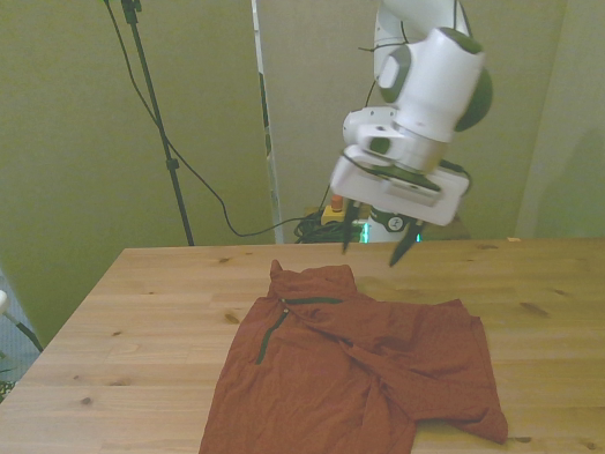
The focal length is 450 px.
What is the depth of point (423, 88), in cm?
59.6
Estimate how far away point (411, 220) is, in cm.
71.9
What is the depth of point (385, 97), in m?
0.678
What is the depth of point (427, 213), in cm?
70.5
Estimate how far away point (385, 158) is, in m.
0.648
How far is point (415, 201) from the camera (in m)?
0.694
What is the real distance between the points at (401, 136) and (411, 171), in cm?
5.3
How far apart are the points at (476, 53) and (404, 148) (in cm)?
14.4
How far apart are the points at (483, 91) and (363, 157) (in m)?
0.222
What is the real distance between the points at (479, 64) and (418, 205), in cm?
20.9
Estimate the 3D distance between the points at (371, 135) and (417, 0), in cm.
29.9
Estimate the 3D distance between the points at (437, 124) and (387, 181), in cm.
11.0
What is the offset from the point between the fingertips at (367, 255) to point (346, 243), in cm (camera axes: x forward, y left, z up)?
-2.9, 3.7, 1.9
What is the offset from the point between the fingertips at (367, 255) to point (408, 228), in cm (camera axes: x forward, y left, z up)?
-3.7, -6.2, 4.3
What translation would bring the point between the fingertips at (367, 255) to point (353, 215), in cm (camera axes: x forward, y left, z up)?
-5.5, 2.7, 6.1
